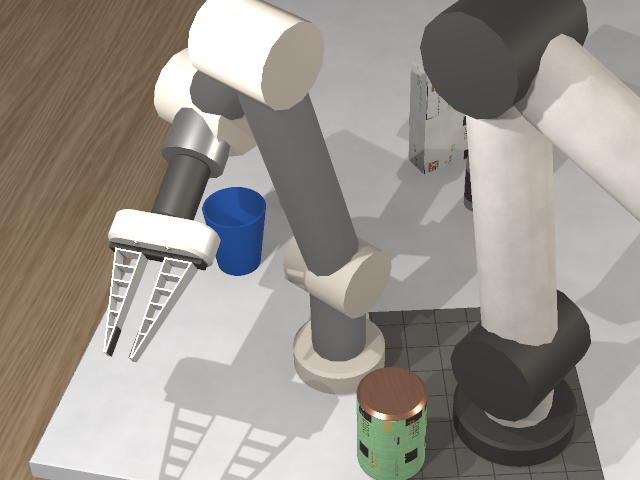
### which of the can located at (391, 423) and the cup located at (237, 240) does the camera see from farther away
(a) the cup (b) the can
(a) the cup

### distance camera the spot at (593, 417)
(a) 2.5 ft (b) 4.6 ft
(b) 4.6 ft

### Q: distance between the spot at (278, 100) and the cup located at (237, 240)?
(a) 3.3 ft (b) 1.6 ft (c) 0.8 ft (d) 0.4 ft
(b) 1.6 ft

